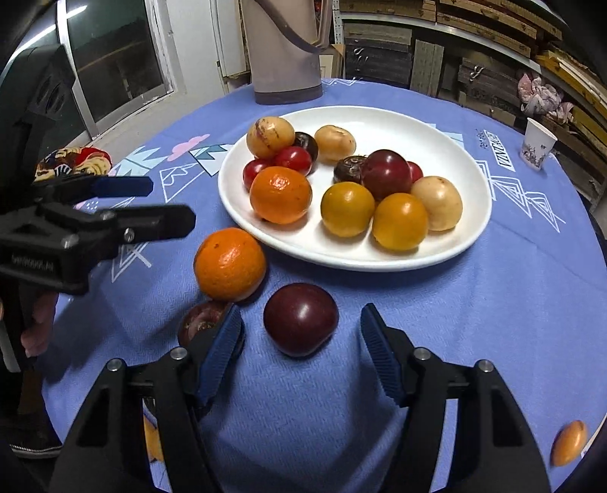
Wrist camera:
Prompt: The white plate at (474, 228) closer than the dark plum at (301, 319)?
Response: nope

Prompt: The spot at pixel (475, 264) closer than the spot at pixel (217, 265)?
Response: nope

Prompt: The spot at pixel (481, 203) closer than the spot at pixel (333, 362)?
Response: nope

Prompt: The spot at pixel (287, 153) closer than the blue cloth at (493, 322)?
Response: nope

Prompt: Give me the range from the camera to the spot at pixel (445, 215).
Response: 141 mm

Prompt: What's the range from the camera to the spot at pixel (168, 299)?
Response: 157 mm

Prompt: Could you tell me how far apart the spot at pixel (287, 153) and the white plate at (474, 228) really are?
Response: 157 mm

